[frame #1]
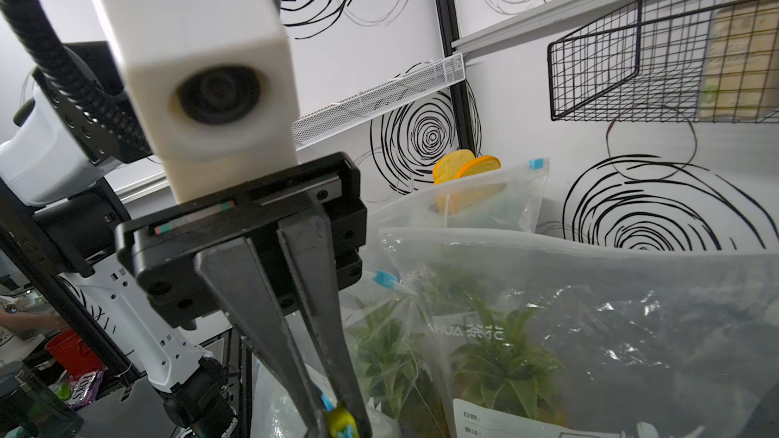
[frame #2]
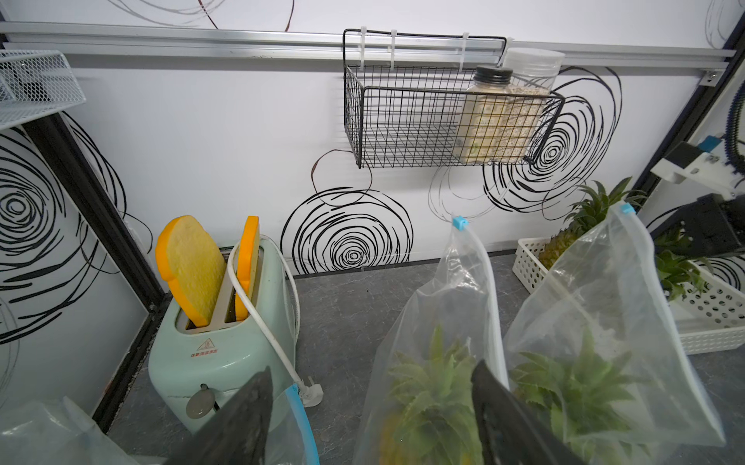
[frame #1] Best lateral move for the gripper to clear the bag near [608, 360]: left.
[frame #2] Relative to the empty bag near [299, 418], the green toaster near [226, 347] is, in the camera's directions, 7 centimetres to the left, 9 centimetres up and 2 centimetres back.
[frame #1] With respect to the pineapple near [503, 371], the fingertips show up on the left side of the frame.
